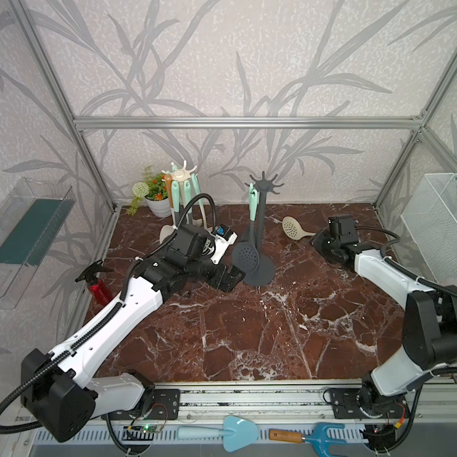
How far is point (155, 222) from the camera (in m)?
1.172
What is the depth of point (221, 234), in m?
0.663
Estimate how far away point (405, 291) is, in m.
0.512
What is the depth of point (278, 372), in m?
0.805
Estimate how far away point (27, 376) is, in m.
0.402
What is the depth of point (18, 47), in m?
0.744
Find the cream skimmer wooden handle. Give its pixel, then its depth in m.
(168, 178), 0.727 m
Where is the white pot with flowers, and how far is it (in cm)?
(155, 197), 109.7 cm
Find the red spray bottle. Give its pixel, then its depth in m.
(90, 275), 0.834 m
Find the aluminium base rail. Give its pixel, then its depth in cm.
(267, 402), 76.4 cm
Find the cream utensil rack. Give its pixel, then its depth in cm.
(182, 174), 74.3 cm
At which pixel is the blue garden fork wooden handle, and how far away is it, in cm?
(320, 429), 69.9 cm
